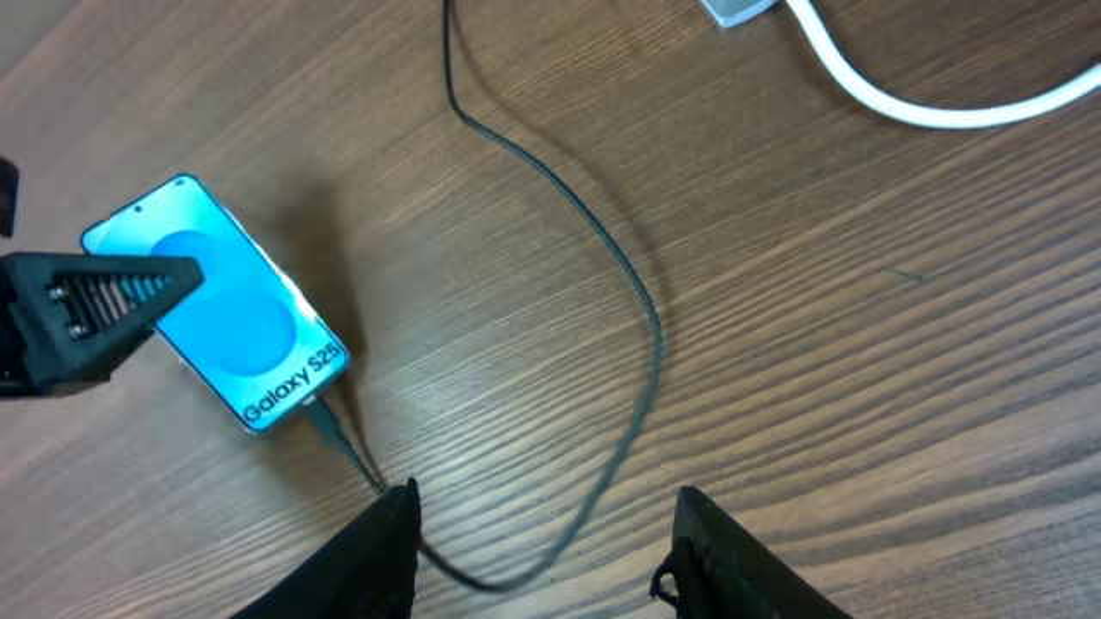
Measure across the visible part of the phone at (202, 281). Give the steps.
True size ≈ 14.4 cm
Endpoints: (131, 203), (306, 397)
Size in pixels = √((306 - 131)² + (397 - 203)²) = 261 px
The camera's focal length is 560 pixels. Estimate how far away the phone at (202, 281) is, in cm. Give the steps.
Depth = focal length × true size / size in pixels = 560 × 14.4 / 261 = 30.9 cm
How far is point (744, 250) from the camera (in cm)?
27.0
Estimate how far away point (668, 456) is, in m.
0.271
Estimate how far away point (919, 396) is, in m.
0.236
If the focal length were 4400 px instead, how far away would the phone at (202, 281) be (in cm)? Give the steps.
Depth = focal length × true size / size in pixels = 4400 × 14.4 / 261 = 242.8 cm
